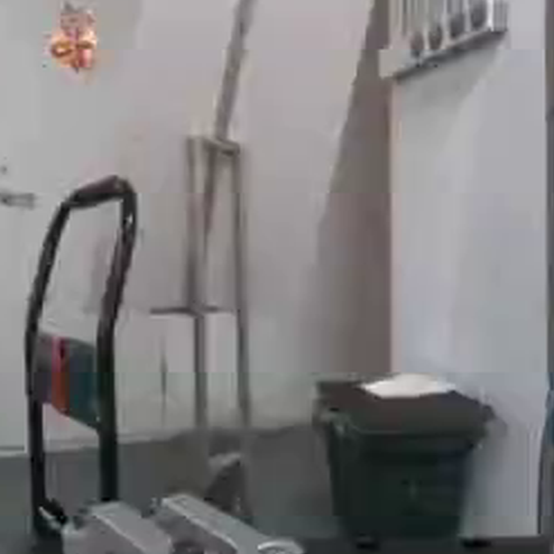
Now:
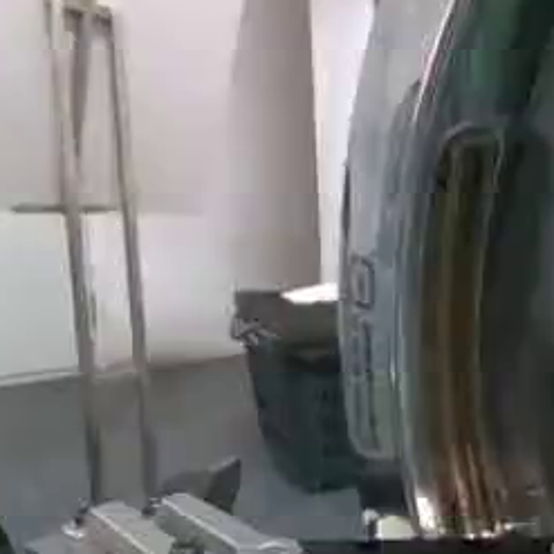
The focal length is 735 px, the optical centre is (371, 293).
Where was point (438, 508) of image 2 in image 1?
out of view
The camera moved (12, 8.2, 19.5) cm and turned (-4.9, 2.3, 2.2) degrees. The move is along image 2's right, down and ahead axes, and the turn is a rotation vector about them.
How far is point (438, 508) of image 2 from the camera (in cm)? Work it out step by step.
Match in image 1: out of view, so can't triangulate
Depth by eye ≈ 29.3 cm
